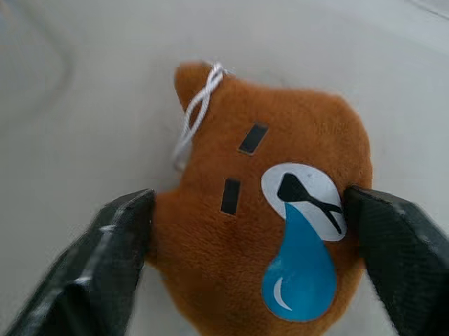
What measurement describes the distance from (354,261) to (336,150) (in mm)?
38

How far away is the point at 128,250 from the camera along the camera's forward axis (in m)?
0.073

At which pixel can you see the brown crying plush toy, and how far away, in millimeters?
(274,231), 88 millimeters

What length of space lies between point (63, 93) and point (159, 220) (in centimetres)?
8.9

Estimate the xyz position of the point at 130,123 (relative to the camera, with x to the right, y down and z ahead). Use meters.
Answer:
(-0.043, -0.022, 0.133)

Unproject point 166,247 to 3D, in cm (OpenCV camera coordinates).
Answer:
(-1.8, 2.6, 8.9)

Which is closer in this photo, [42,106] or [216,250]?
[216,250]

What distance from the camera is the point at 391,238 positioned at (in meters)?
0.073

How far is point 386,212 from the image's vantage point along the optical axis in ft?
0.243

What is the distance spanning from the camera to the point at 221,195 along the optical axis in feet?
0.298

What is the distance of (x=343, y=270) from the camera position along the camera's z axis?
0.088m

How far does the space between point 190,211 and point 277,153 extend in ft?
0.116

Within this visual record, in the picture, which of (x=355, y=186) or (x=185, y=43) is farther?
(x=185, y=43)

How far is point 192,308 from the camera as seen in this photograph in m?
0.083

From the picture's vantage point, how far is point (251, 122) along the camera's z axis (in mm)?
101

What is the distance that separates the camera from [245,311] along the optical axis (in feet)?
0.264

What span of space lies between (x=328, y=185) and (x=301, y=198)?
0.036 ft

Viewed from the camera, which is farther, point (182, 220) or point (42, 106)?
point (42, 106)
